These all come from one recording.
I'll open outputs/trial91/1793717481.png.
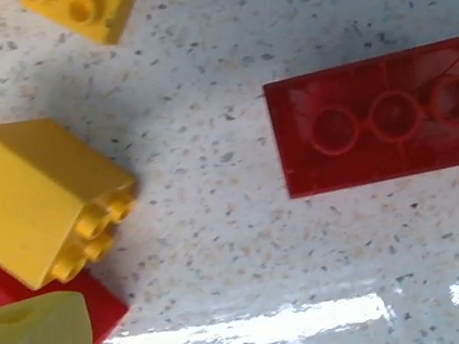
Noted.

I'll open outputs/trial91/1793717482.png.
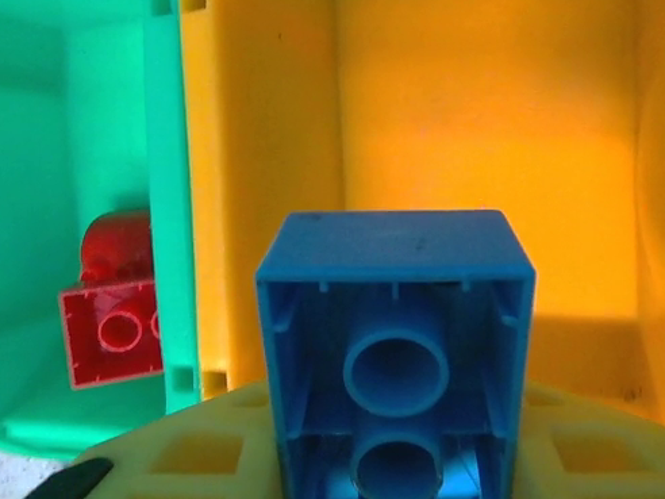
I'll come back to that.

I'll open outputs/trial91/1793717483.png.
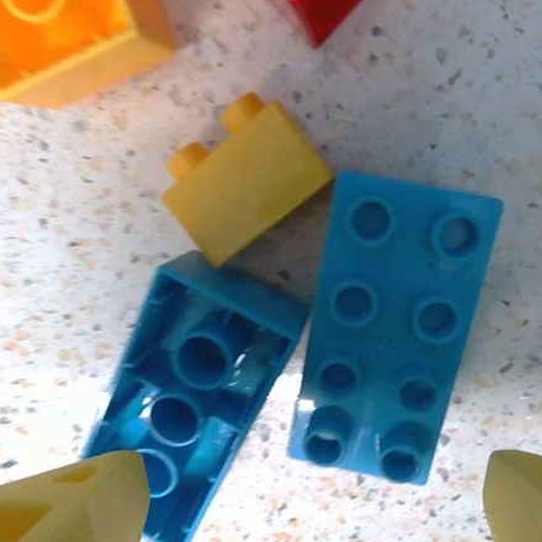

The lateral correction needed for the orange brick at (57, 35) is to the left.
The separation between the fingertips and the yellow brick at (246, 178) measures 6.0 centimeters.
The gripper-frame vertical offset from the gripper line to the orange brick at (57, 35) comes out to 7.6 centimeters up.
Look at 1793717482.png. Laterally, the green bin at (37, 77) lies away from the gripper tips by 14.1 centimeters left.
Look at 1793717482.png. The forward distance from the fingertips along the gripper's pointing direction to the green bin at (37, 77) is 13.9 centimeters.
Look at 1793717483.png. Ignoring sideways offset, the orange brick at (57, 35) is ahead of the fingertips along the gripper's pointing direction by 3.9 centimeters.
